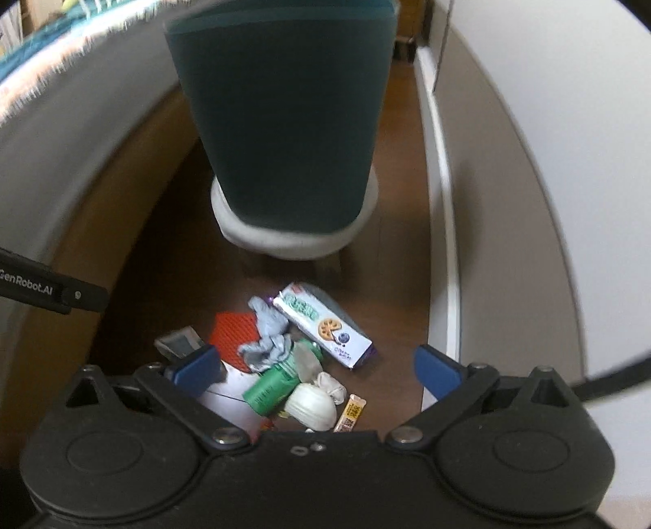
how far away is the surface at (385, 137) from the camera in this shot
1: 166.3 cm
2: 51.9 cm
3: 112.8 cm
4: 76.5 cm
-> 4
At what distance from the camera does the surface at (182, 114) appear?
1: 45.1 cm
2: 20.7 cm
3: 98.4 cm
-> 1
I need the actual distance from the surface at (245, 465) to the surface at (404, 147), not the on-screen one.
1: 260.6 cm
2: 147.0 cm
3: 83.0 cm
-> 3
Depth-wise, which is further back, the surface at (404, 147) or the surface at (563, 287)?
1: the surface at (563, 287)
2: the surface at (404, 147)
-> 2
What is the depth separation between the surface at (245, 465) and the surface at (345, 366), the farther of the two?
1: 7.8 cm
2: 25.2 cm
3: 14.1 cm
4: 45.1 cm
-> 4
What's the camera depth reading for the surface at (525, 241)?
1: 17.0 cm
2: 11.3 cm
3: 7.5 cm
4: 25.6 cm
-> 4
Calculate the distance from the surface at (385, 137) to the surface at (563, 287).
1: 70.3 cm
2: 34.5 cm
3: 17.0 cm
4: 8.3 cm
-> 1
